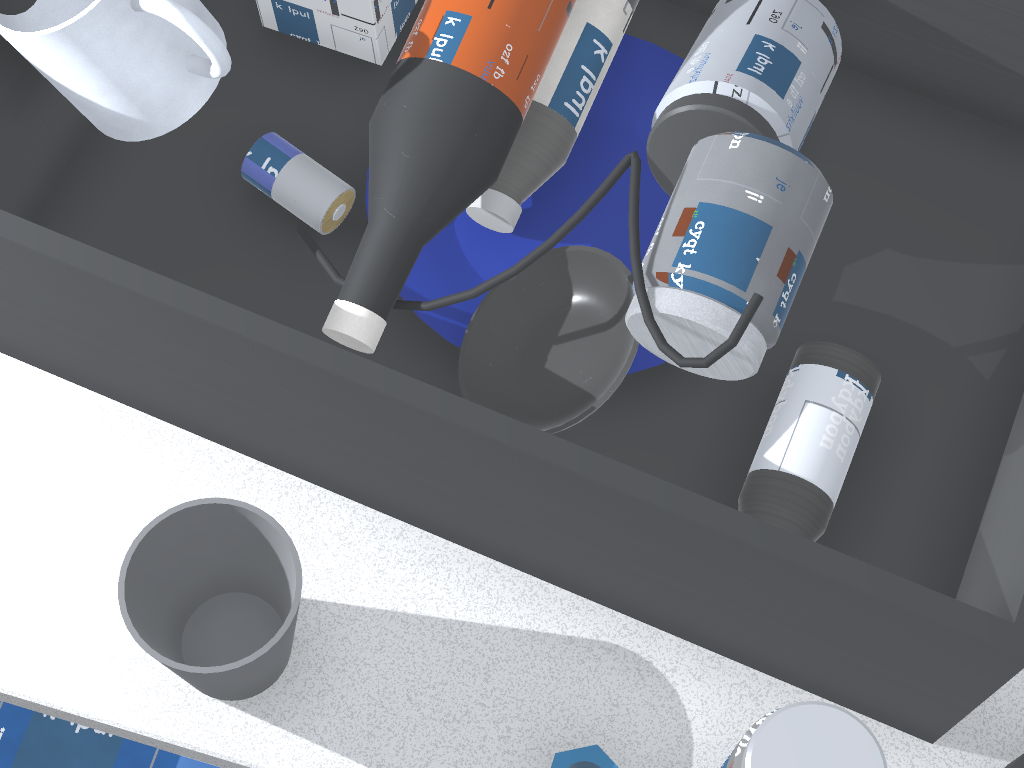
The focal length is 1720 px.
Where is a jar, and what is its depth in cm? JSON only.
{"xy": [746, 80], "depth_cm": 92.6}
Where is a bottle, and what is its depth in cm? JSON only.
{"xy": [441, 139], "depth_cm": 90.0}
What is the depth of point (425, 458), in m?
0.851
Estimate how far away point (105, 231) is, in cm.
101.5
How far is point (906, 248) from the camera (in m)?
1.032
